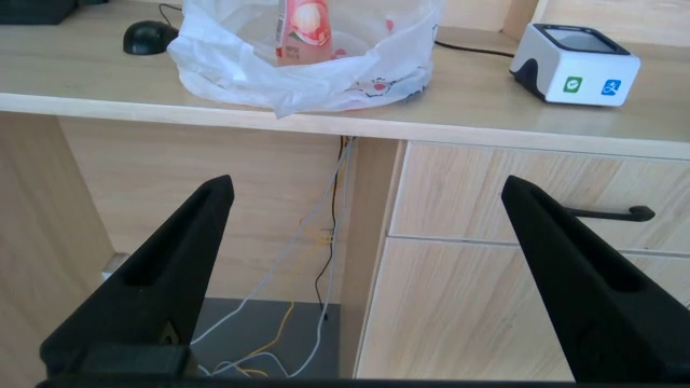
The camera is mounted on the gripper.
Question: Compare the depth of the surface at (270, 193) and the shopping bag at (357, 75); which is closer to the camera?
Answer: the shopping bag at (357, 75)

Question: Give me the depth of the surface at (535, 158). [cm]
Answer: 37.5 centimeters

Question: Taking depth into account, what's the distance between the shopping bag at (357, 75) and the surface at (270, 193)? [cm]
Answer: 67.6 centimeters

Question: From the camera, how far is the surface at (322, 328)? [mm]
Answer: 1139 millimeters

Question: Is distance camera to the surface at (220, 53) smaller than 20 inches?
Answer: yep

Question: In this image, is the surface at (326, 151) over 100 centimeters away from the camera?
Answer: nope

